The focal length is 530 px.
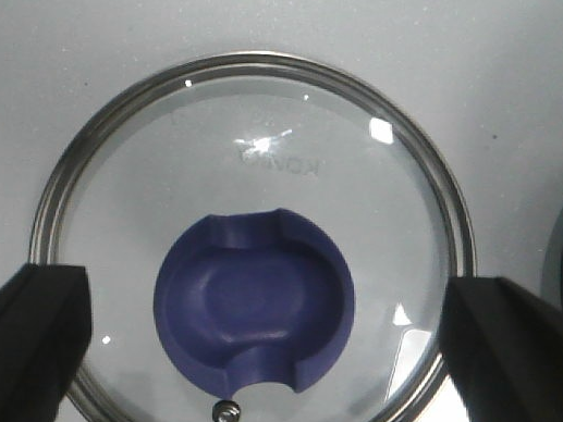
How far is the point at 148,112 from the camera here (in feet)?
0.72

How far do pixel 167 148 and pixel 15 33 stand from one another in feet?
0.25

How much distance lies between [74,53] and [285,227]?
0.12 metres

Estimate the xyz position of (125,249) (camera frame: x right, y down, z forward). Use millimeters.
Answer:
(-65, 16, 221)

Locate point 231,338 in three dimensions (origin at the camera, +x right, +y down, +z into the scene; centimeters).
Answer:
(-1.6, 4.1, 17.3)

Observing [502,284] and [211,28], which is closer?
[502,284]

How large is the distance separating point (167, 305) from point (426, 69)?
0.14m

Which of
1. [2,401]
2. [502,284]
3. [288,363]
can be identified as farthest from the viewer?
[288,363]

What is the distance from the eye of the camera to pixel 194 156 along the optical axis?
0.22 meters

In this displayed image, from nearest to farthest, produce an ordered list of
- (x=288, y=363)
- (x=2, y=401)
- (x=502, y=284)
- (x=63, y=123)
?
(x=2, y=401) < (x=502, y=284) < (x=288, y=363) < (x=63, y=123)

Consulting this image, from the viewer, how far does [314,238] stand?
168 millimetres

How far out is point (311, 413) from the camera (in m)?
0.23

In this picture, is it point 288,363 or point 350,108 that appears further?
point 350,108

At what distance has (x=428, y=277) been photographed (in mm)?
228

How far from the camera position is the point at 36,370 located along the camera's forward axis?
0.263 ft

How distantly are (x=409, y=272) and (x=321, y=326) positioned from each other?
0.07 metres

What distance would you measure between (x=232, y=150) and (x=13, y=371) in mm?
153

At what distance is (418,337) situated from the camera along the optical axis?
229 millimetres

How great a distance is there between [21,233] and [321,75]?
0.457ft

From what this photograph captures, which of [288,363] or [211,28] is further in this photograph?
[211,28]

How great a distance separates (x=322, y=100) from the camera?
0.724 ft

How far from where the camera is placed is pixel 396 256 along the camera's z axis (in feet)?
0.74

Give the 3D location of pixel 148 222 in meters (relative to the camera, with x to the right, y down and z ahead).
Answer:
(-0.055, 0.005, 0.221)
